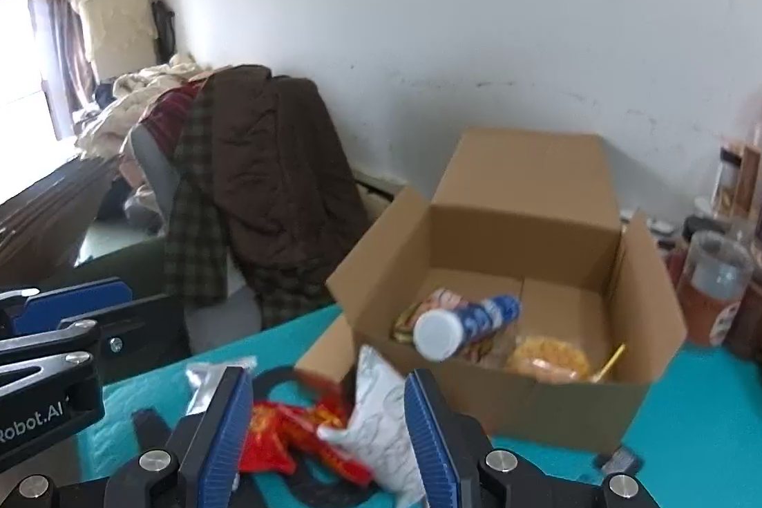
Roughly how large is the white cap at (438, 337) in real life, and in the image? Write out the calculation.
Real size ≈ 3.5 cm
Endpoints: (438, 309), (438, 361)
Size in pixels = 361 - 309 = 52 px
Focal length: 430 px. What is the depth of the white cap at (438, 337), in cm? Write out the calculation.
Distance = focal length × real size / size in pixels = 430 × 3.5 / 52 = 28.9 cm
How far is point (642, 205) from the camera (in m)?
0.511
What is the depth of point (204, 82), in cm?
84.3
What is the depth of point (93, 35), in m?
2.230
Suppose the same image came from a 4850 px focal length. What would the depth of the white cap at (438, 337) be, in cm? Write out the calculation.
Distance = focal length × real size / size in pixels = 4850 × 3.5 / 52 = 326.4 cm
